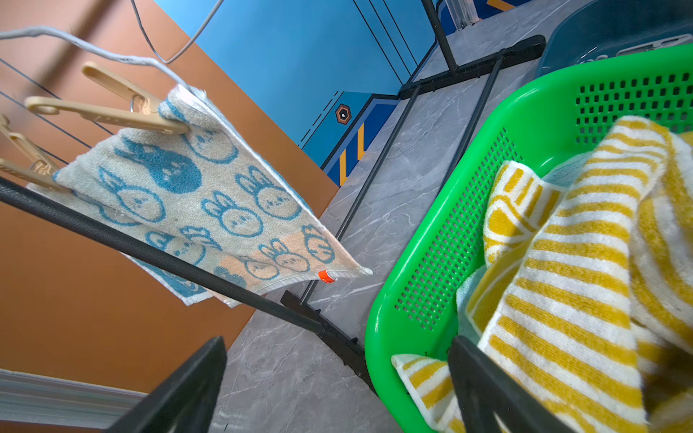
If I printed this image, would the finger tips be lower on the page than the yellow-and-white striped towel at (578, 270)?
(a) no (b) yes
(b)
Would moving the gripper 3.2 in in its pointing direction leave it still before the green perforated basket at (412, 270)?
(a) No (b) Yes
(b)
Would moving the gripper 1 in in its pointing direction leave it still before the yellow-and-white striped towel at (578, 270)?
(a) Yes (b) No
(a)
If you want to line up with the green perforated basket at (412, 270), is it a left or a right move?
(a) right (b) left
(a)
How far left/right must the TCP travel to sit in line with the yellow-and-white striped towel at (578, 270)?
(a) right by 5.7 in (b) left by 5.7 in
(a)
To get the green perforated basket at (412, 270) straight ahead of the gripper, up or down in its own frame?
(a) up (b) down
(b)
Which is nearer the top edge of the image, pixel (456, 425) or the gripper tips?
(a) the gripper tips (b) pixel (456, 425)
(a)
